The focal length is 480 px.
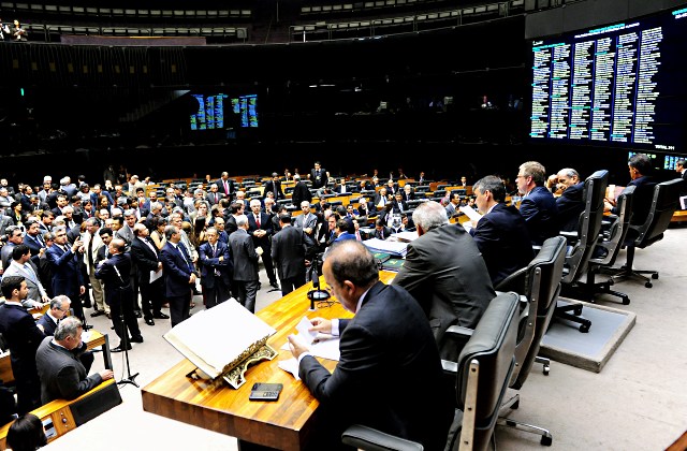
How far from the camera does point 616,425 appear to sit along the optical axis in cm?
298

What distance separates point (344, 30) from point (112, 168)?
926 cm

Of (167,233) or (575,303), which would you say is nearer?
(575,303)

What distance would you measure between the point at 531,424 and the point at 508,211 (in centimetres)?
137

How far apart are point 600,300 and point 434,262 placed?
3.37 meters

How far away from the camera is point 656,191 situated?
15.8ft

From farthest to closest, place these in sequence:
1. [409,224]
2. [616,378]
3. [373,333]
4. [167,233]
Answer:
1. [409,224]
2. [167,233]
3. [616,378]
4. [373,333]

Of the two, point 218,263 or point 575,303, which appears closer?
point 575,303

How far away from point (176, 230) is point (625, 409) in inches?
186

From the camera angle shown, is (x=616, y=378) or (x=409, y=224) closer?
(x=616, y=378)

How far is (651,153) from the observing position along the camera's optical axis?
24.6 feet

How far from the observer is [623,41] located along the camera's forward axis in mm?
7754

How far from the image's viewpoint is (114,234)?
670 cm

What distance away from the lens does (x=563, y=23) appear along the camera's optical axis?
29.1ft

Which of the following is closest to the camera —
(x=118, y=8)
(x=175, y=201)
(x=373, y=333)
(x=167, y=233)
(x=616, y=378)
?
(x=373, y=333)

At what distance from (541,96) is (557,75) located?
0.51m

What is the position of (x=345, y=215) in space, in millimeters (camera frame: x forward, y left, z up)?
(7859, -26, 167)

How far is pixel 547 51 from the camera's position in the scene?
9.28 meters

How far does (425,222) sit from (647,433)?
73.8 inches

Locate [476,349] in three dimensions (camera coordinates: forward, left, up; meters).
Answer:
(1.55, -0.43, -0.40)

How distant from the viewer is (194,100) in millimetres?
18047

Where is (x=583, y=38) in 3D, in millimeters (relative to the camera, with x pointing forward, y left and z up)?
(8453, -4214, 3290)

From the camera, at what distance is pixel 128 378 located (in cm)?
487
